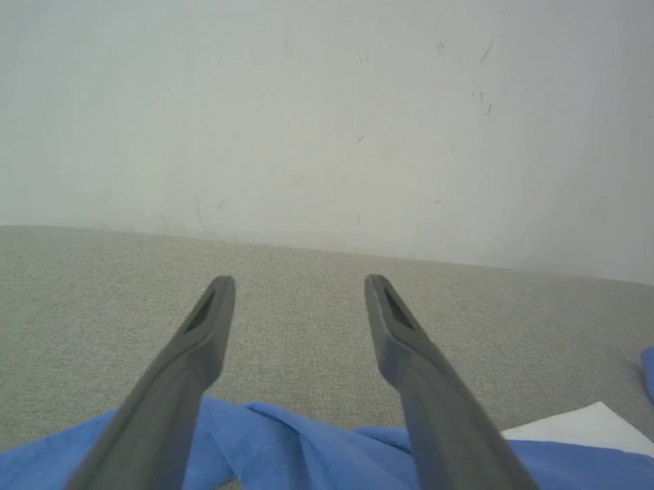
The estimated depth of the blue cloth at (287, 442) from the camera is 184 millimeters.
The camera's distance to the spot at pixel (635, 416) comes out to 259 millimeters.
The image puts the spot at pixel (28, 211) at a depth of 510 millimeters.
